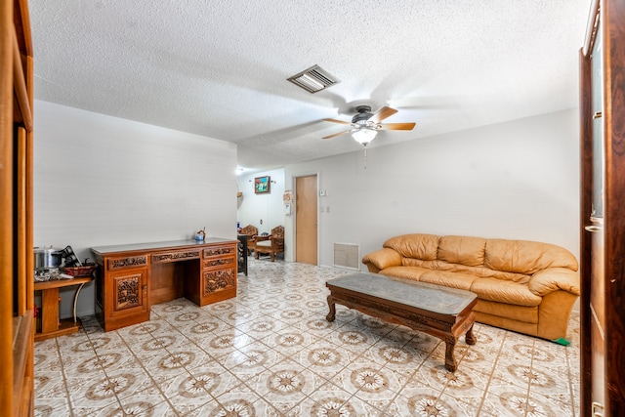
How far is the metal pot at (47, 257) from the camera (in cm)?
263.4
